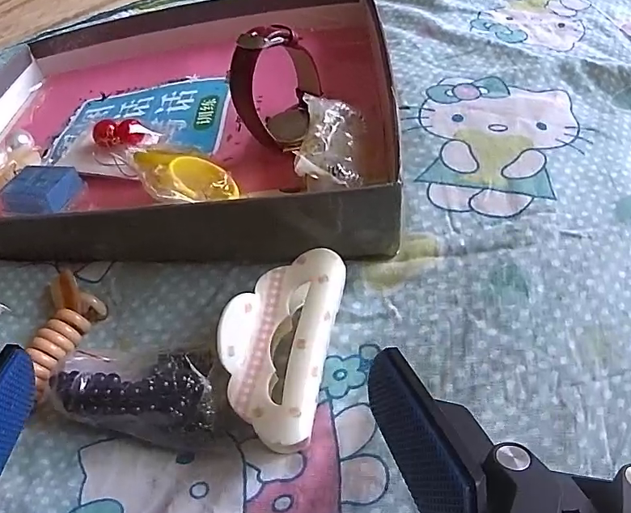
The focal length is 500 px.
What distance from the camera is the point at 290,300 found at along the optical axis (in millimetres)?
185

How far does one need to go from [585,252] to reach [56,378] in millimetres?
228

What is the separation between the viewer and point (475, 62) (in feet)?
0.972

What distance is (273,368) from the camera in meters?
0.171

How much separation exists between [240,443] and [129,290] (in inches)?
3.65

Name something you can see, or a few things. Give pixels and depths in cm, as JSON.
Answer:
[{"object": "watch", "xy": [275, 86], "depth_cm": 30.1}, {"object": "white clip", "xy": [283, 349], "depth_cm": 17.4}, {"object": "bead bag", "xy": [137, 394], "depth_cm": 16.8}]

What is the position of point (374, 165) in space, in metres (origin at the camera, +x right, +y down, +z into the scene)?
(0.031, -0.045, 0.246)

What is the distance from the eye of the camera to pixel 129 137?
0.852ft

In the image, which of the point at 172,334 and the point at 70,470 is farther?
the point at 172,334

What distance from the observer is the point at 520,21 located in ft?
1.114

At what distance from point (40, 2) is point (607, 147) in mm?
685

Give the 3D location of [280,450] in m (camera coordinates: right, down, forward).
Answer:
(-0.010, 0.069, 0.167)

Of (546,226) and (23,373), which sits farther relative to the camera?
(546,226)

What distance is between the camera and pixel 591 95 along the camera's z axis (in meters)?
0.263

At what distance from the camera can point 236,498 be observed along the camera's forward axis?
6.47 inches

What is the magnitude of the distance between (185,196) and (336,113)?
86mm

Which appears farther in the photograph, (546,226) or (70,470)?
(546,226)

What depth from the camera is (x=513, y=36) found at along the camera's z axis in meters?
0.321
